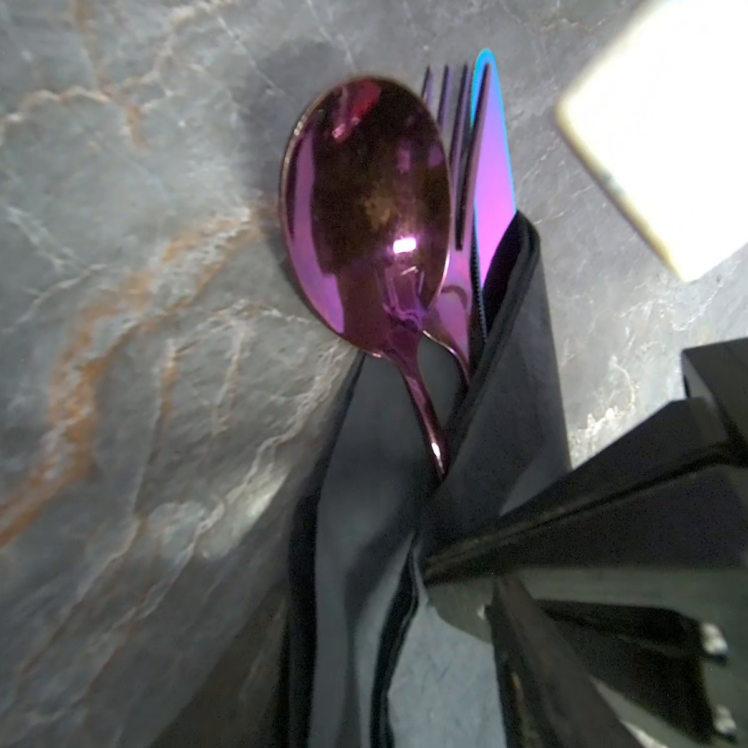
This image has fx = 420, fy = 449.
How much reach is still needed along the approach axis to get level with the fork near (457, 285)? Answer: 2.0 inches
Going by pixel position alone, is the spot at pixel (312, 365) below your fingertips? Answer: no
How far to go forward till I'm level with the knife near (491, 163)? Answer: 2.8 inches
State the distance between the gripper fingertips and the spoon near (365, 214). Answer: 3.3 inches
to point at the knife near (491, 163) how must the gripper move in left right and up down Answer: 1.2 inches right / 3.3 inches up
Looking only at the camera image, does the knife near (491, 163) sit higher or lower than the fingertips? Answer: higher
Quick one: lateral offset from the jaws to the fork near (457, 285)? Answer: 0.8 inches right
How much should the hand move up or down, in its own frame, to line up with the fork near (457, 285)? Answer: 2.2 inches up
